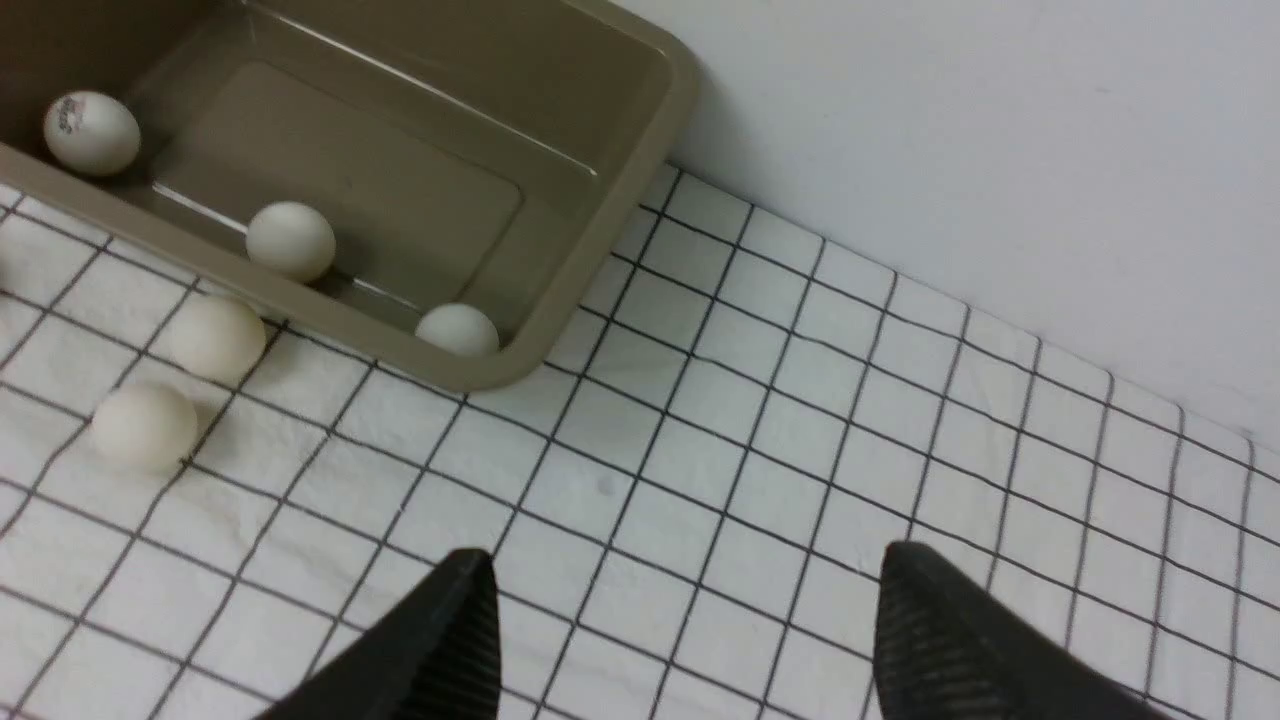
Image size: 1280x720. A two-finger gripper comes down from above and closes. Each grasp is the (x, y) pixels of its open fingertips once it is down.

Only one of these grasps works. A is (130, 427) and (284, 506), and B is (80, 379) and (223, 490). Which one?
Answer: B

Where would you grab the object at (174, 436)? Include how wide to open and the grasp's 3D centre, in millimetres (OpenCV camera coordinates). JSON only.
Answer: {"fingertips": [[72, 398], [231, 469]], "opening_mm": 76, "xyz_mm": [-228, 26, 410]}

